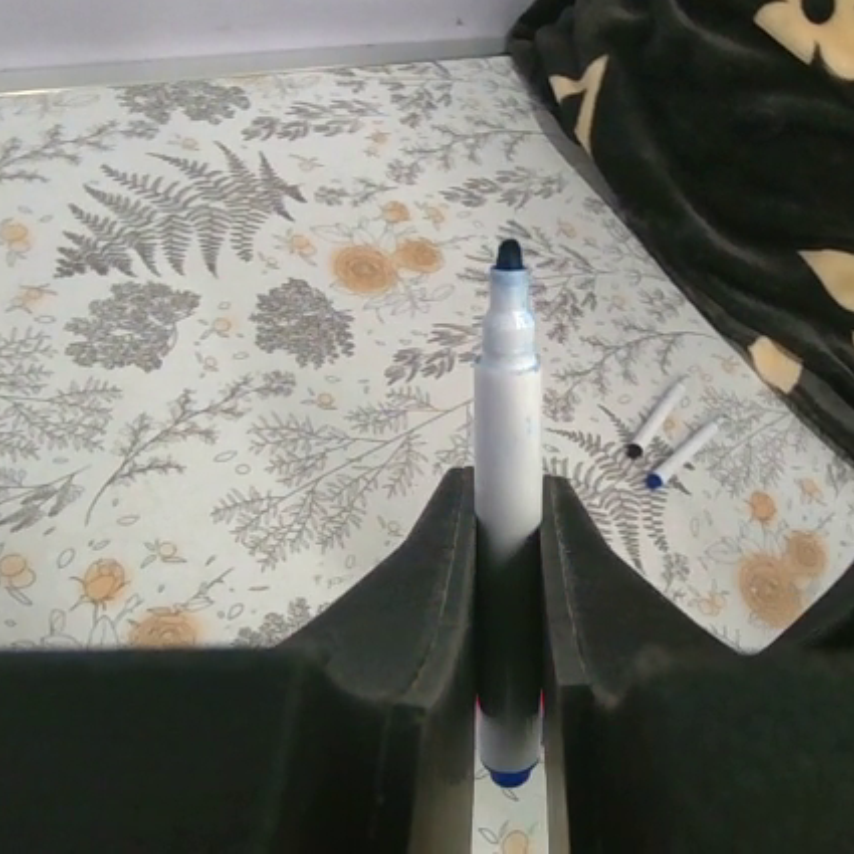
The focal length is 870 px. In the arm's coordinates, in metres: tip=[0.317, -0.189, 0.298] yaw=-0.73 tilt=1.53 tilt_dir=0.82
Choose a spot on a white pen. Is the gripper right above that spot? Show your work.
White pen: at (509, 370)
Spot straight below the gripper: (293, 811)
Gap right in the picture ≈ -0.016 m (measured in the arm's xy plane; from this camera angle, the point appears right of the landing spot)
Gap up in the picture ≈ -0.009 m (measured in the arm's xy plane; from this camera angle, the point appears above the landing spot)
Picture right, in the arm's axes = (cos(yaw), sin(yaw)) = (cos(-0.73), sin(-0.73)) = (0.745, -0.667)
Picture up, in the arm's axes = (-sin(yaw), cos(yaw)) = (0.667, 0.745)
Move = gap right × picture right + gap up × picture up = -0.016 × (0.745, -0.667) + (-0.009) × (0.667, 0.745) = (-0.018, 0.004) m
Goal = tip + move = (0.317, -0.189) + (-0.018, 0.004) = (0.299, -0.185) m
Length of the move = √((-0.018)² + 0.004²) = 0.018 m
Lined up (within 0.02 m)? 0.018 < 0.02, so yes
